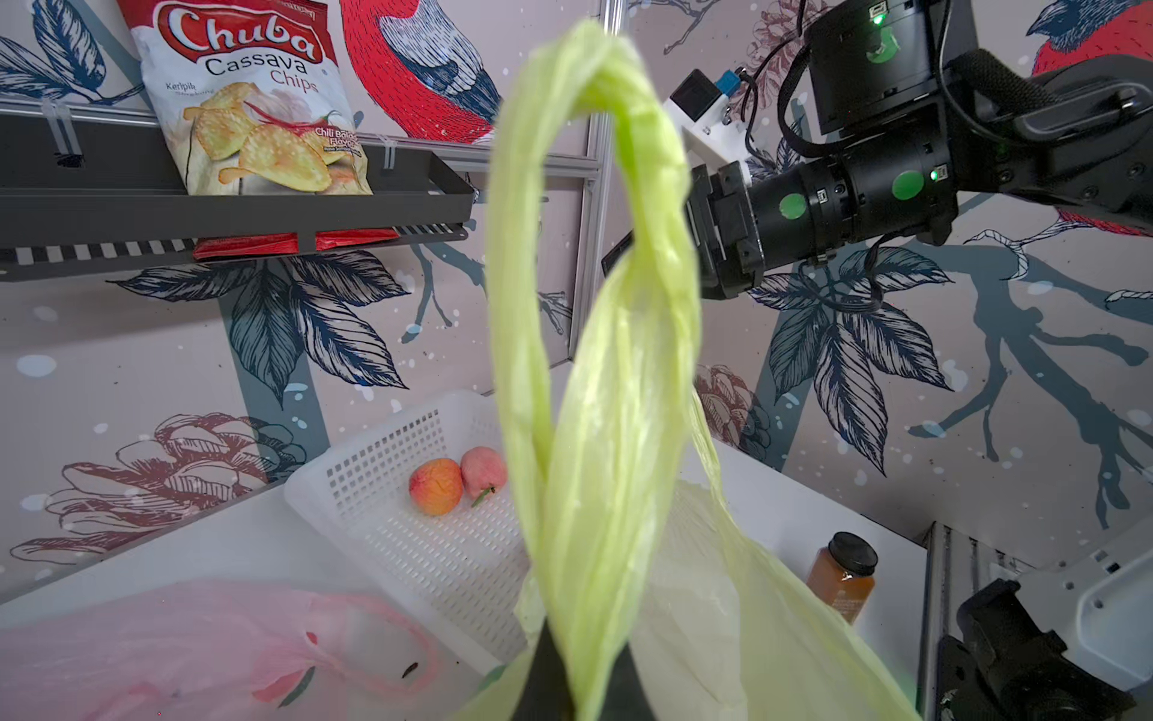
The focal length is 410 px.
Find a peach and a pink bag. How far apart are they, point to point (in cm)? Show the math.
Peach: pixel (434, 482), depth ≈ 50.8 cm
Pink bag: pixel (198, 649), depth ≈ 36.3 cm
Offset in the image plane ≈ 19.0 cm
Depth offset = 50.8 − 36.3 = 14.5 cm
Straight-line distance = √(offset in the image plane² + depth offset²) = √(19.0² + 14.5²) = 23.9 cm
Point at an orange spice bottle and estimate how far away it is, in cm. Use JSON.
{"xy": [842, 581], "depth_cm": 42.0}
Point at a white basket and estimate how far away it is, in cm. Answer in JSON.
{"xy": [450, 564], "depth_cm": 47.6}
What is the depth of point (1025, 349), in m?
0.52
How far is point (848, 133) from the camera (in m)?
0.24
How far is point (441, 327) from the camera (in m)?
0.76
